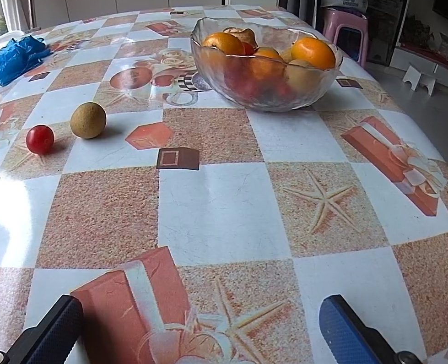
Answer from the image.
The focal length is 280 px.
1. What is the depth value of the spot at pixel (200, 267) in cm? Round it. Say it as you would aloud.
Twelve centimetres
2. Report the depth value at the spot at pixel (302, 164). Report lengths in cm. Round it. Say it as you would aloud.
Eighteen centimetres
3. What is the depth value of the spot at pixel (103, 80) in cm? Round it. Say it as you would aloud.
Twenty-five centimetres
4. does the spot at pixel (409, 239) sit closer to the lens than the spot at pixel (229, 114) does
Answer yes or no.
Yes
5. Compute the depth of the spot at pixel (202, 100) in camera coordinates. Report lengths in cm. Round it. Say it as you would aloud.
Twenty-two centimetres
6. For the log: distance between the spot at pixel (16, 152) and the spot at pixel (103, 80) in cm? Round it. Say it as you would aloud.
Twelve centimetres
